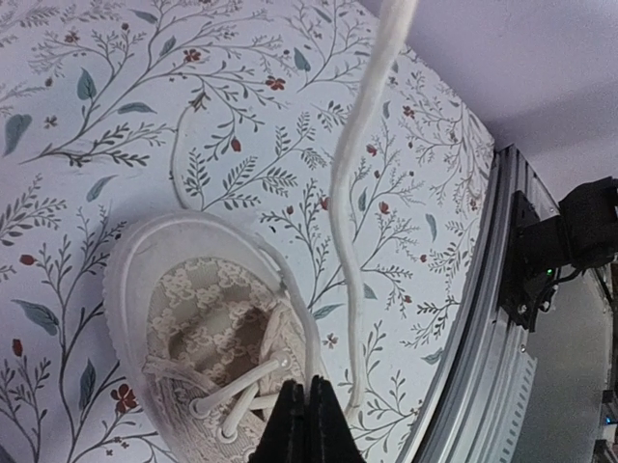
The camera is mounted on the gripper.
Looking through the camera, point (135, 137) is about 19.2 cm away.
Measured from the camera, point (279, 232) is 21.9 cm away.
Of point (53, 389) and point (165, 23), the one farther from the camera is point (165, 23).
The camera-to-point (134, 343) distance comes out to 11.7 cm.
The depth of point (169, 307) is 13.0 cm.
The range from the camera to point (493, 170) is 41.5 cm.
